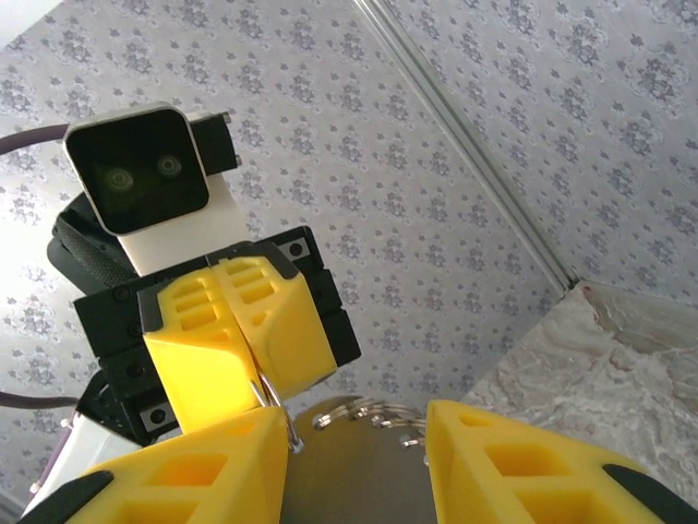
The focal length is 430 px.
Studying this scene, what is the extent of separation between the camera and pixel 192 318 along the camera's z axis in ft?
0.42

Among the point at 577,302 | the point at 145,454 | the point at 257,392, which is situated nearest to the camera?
the point at 145,454

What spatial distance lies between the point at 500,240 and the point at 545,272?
0.425 feet

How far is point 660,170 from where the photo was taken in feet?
1.68

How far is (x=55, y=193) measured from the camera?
66.2cm

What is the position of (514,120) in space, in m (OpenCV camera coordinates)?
(0.258, -0.223, 0.667)

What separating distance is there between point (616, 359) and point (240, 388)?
0.70 m

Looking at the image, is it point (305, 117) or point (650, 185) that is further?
point (305, 117)

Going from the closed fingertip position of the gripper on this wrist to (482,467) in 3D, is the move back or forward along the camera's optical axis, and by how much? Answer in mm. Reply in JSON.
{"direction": "back", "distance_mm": 29}

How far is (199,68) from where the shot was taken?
2.253ft

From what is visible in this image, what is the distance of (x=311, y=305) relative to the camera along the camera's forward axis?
5.34 inches

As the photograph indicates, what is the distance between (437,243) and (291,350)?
731 mm

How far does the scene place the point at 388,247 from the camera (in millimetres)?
802

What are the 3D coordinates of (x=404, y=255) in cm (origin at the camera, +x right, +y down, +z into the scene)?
(10.2, -1.2, 81.2)

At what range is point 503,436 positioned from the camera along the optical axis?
7.3 centimetres

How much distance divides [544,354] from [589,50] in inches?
19.56

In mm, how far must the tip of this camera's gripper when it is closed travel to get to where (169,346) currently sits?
57

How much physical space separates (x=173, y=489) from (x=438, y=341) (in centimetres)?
82.9

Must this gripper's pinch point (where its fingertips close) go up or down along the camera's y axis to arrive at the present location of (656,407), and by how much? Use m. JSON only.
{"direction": "down", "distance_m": 0.154}

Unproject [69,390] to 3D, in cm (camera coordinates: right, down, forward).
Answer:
(-47.1, 21.4, 70.6)

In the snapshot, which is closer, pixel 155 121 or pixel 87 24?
pixel 155 121

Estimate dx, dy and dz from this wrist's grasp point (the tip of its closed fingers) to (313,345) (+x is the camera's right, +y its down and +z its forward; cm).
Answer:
(-1.2, -1.0, 3.7)

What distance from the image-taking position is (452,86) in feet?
2.41

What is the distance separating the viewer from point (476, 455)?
6.8 centimetres

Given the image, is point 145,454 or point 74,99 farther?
point 74,99

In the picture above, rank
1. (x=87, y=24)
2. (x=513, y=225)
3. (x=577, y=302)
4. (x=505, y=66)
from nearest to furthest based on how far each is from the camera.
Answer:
(x=505, y=66) → (x=87, y=24) → (x=577, y=302) → (x=513, y=225)

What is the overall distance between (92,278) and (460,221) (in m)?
0.69
